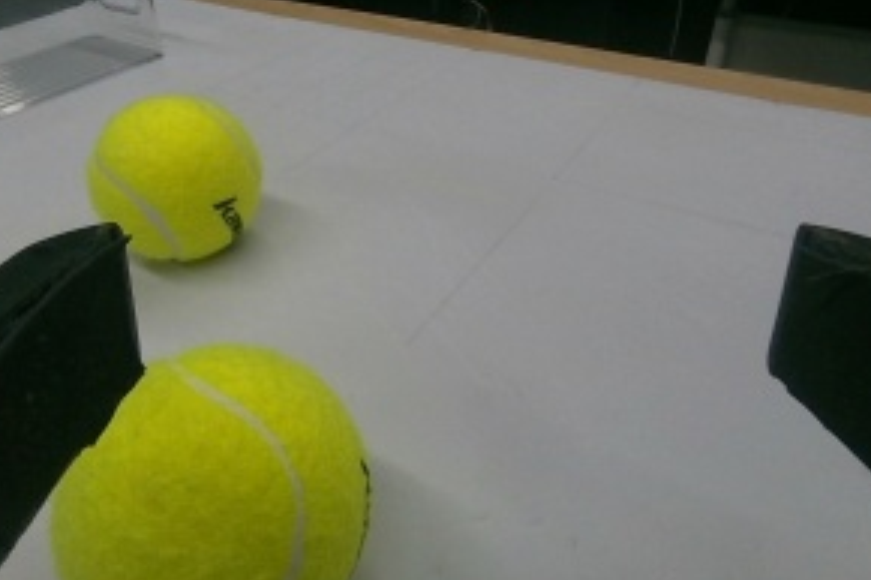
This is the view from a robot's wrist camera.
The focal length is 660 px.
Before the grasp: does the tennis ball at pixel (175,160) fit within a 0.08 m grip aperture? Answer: Yes.
